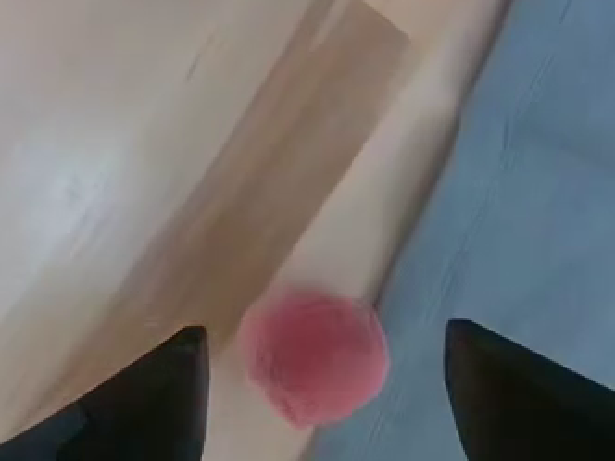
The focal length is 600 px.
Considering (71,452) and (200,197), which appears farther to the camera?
(200,197)

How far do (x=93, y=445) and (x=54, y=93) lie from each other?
3.76 inches

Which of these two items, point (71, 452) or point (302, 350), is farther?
point (302, 350)

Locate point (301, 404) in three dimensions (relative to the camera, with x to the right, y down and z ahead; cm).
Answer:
(-0.2, 4.0, 13.6)

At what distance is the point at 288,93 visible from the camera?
14.3cm

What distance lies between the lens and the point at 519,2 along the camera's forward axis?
154 millimetres

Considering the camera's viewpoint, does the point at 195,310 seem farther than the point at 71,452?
Yes

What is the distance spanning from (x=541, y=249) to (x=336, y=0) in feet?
0.26

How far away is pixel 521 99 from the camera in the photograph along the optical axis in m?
0.15

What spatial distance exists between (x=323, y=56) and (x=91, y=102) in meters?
0.06

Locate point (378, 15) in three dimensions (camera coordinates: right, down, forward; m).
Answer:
(0.017, -0.052, 0.148)

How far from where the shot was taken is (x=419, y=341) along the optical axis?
0.15 meters

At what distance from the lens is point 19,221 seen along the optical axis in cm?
13.0

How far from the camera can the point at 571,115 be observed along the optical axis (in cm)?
15.6

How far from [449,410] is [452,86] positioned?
0.262 feet

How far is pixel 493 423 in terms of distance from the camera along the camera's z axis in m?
0.09

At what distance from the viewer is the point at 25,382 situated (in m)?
0.13

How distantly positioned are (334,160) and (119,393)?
0.09m

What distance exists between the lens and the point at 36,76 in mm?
132

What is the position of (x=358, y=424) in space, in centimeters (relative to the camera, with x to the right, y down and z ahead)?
(1.2, 4.6, 14.2)

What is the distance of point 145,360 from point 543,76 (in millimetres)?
121
